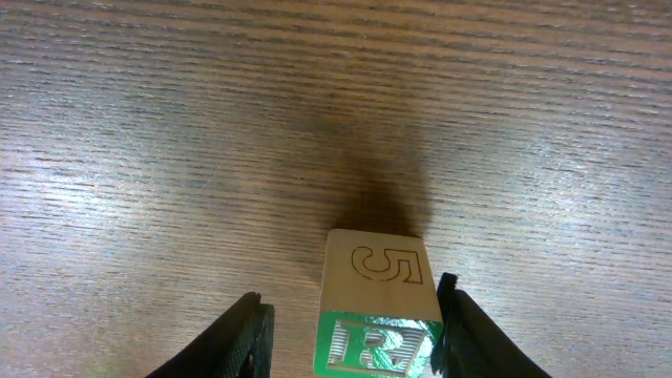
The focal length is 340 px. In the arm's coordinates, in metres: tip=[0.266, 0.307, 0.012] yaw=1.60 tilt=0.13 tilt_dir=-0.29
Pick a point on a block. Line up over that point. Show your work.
Block: pixel (379, 323)
Spot straight below the gripper: (332, 313)
Error right in the picture ≈ 0.011 m
Error up in the picture ≈ 0.012 m (measured parallel to the ground, though from here the point appears below the landing spot)
Picture right, in the arm's axes = (cos(yaw), sin(yaw)) = (cos(1.60), sin(1.60)) = (-0.029, 1.000)
Picture up, in the arm's axes = (-sin(yaw), cos(yaw)) = (-1.000, -0.029)
Move = error right * picture right + error up * picture up = 0.011 * (-0.029, 1.000) + 0.012 * (-1.000, -0.029) = (-0.012, 0.011) m
Target = tip + move = (0.266, 0.307) + (-0.012, 0.011) = (0.254, 0.318) m
Length of the move = sqrt((-0.012)^2 + 0.011^2) = 0.016 m
Lined up already (within 0.02 m)? 0.016 < 0.02, so yes
